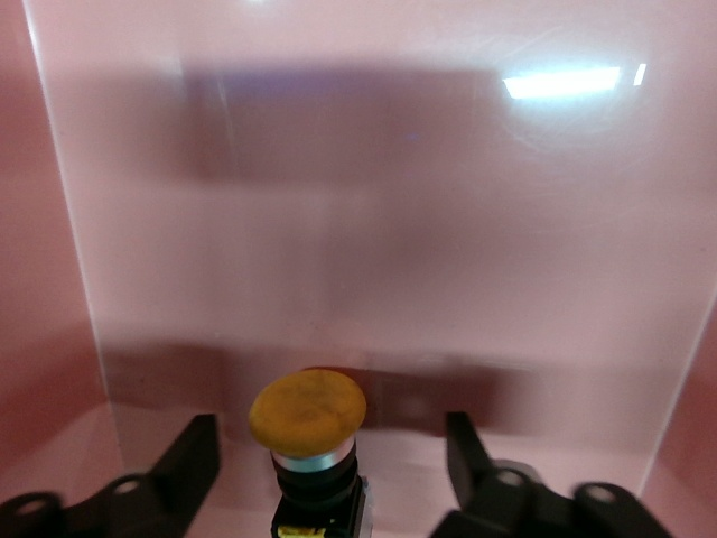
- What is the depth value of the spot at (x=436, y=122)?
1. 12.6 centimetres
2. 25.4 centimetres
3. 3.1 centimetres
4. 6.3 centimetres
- 1
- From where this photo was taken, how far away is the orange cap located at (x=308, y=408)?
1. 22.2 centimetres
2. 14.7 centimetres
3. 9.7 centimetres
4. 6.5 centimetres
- 2
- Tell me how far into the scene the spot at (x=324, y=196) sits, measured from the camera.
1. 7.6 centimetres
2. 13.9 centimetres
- 2
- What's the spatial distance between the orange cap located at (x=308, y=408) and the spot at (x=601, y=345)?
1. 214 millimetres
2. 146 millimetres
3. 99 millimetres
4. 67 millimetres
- 3
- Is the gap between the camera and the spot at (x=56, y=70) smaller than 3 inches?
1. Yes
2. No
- 2
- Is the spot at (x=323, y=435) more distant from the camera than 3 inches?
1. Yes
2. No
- 1
